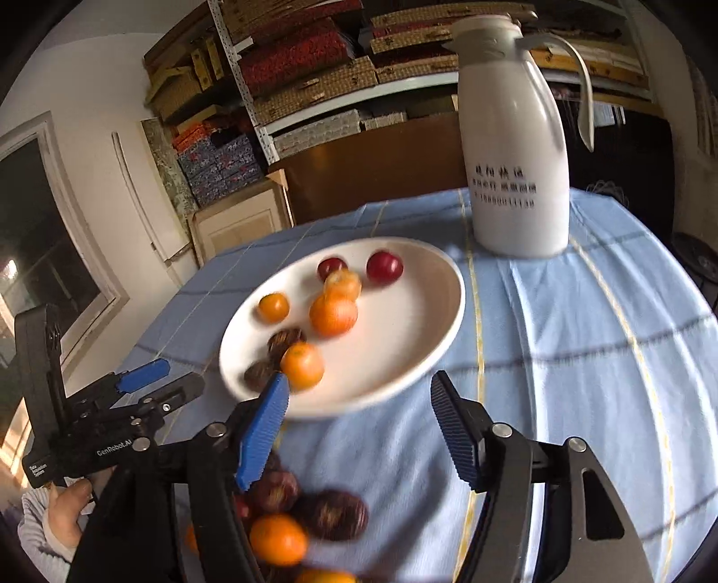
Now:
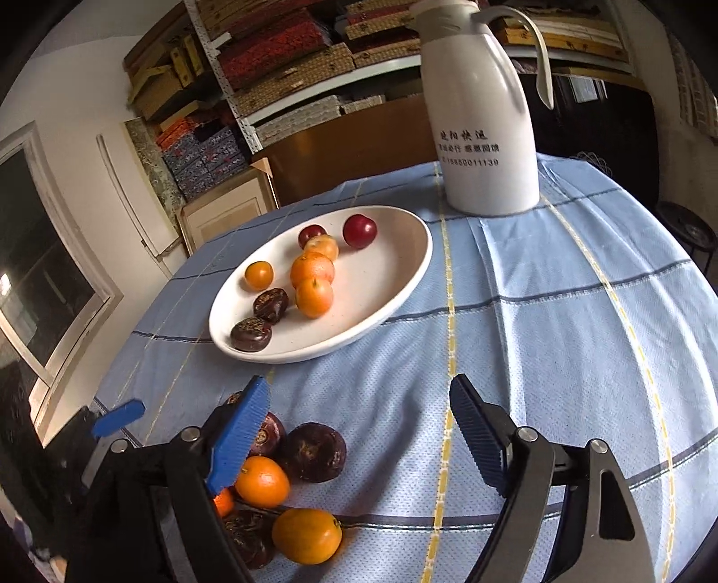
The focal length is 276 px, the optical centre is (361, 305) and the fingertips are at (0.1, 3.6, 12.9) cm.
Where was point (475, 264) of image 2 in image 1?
[506, 315]
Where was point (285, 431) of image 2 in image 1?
[303, 489]
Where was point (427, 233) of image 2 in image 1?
[459, 279]
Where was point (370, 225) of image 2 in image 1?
[396, 264]
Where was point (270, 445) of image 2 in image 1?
[288, 504]
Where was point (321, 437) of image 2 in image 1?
[343, 505]
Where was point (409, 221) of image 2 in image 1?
[438, 263]
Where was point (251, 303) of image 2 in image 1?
[265, 340]
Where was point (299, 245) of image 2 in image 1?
[318, 278]
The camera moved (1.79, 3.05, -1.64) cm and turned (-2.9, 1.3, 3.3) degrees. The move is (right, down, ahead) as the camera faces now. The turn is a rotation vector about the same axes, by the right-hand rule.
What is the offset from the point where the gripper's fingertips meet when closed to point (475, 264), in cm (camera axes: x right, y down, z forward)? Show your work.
Match in image 1: (506, 315)
Lens distortion: too large to triangulate
Depth by eye ≈ 25.2 cm
Right of the camera ≈ 11.2 cm
Down from the camera ≈ -4.0 cm
Offset = (right, down, depth) - fingertips = (11.2, -4.0, 25.2) - (0.1, 3.6, 12.9) = (11.1, -7.6, 12.3) cm
If I closed now, would that point be between the fingertips? no
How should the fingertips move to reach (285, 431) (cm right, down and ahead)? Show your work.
Match in image 1: (303, 489)
Lens distortion: too large to triangulate
Depth by eye ≈ 17.4 cm
Right of the camera ≈ -5.3 cm
Down from the camera ≈ 8.8 cm
Offset = (right, down, depth) - fingertips = (-5.3, 8.8, 17.4) - (0.1, 3.6, 12.9) = (-5.4, 5.2, 4.5) cm
If I closed now, would that point be between the fingertips? no
